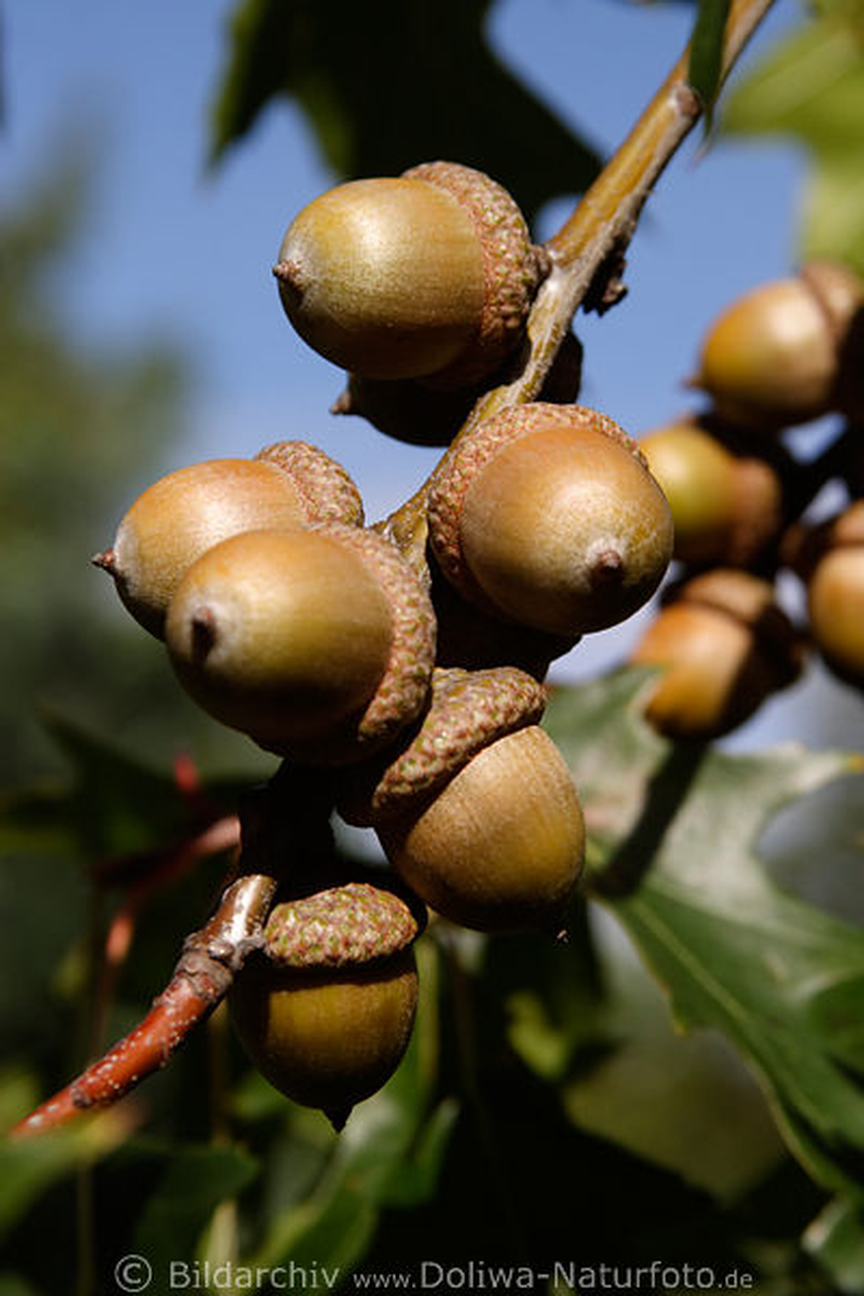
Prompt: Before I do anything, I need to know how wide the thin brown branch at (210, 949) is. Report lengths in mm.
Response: 4 millimeters

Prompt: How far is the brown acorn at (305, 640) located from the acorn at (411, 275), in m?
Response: 0.033 meters

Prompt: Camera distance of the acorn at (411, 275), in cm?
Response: 14.4 centimeters

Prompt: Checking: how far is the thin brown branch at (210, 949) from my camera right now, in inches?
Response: 4.8 inches

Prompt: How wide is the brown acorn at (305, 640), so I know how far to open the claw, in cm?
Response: 1.6 centimeters

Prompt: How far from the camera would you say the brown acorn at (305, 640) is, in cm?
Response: 12.6 centimeters

